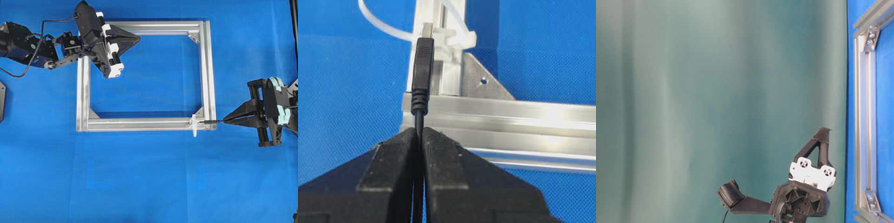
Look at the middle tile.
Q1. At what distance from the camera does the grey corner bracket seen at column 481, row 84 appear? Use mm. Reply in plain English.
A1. That's 227 mm.

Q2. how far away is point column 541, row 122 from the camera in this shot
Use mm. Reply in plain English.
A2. That's 217 mm.

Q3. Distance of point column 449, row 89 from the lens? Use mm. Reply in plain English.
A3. Point column 449, row 89 sits about 220 mm away.

